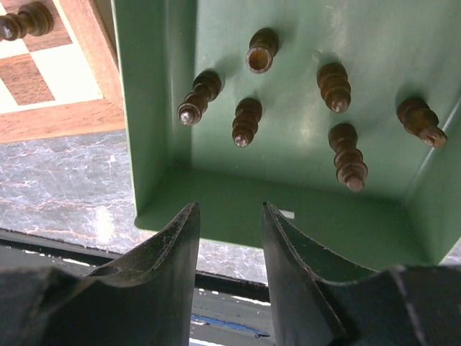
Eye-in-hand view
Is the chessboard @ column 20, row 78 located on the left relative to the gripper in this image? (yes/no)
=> Yes
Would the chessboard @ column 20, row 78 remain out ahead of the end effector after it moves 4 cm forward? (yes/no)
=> Yes
